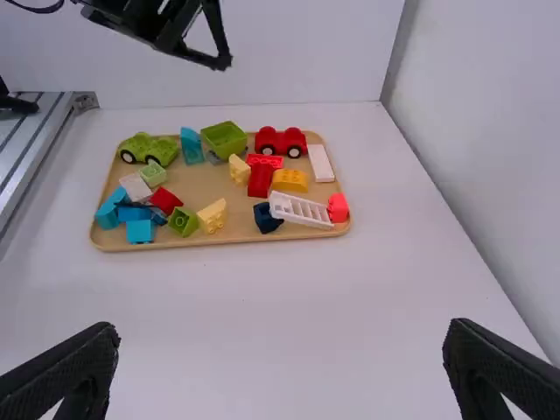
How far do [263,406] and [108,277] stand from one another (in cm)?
25.4

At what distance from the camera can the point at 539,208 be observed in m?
0.43

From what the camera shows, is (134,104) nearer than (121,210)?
No

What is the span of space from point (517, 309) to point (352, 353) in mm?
252

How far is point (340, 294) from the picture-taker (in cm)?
44.3

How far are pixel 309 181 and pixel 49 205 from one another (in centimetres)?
41.3

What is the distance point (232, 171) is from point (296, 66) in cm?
30.7

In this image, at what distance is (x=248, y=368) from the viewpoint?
1.221 ft

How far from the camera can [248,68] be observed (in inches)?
27.98

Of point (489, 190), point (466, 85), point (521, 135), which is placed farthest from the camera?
point (466, 85)

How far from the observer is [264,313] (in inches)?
16.47

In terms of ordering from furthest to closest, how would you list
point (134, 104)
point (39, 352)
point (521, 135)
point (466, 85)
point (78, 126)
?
1. point (134, 104)
2. point (78, 126)
3. point (466, 85)
4. point (521, 135)
5. point (39, 352)

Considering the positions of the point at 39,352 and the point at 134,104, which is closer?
the point at 39,352

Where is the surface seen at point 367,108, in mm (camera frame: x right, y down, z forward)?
(197, -241, 785)

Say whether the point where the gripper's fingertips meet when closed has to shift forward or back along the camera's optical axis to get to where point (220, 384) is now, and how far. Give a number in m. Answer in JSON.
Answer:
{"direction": "forward", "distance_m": 0.265}

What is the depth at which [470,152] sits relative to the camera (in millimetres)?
547

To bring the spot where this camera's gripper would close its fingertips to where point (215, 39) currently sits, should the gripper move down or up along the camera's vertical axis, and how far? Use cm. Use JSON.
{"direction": "up", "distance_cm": 18.5}

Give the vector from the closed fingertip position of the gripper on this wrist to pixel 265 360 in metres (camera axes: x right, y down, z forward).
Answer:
(-0.018, 0.127, 0.285)

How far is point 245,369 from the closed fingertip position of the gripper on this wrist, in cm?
31.0

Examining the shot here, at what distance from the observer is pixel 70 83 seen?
68.2 cm

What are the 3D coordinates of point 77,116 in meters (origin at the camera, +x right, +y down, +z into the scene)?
(-0.420, -0.201, 0.702)

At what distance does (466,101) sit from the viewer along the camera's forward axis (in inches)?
21.67

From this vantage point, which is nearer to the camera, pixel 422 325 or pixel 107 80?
pixel 422 325

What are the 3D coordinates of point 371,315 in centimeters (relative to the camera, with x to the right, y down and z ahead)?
(11.2, 12.5, 42.4)

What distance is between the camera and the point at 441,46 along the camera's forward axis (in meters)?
0.61

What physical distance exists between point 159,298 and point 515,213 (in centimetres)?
48.6

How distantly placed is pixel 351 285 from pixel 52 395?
0.41 metres
